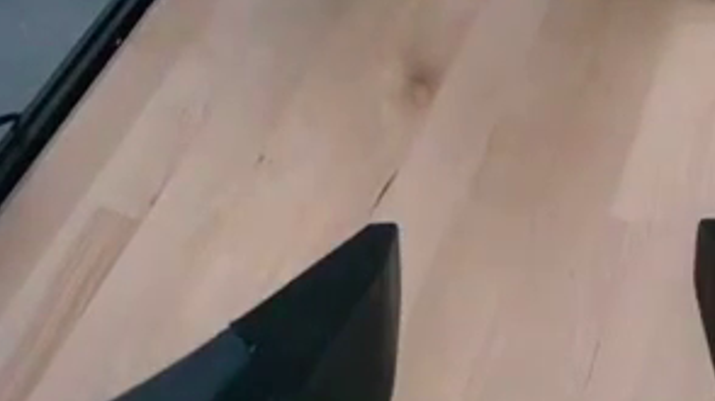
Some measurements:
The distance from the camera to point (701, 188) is 50 cm.
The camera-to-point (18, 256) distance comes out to 55 cm.
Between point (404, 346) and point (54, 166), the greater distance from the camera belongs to point (54, 166).
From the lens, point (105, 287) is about 53 cm away.
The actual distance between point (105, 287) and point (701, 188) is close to 40 cm.
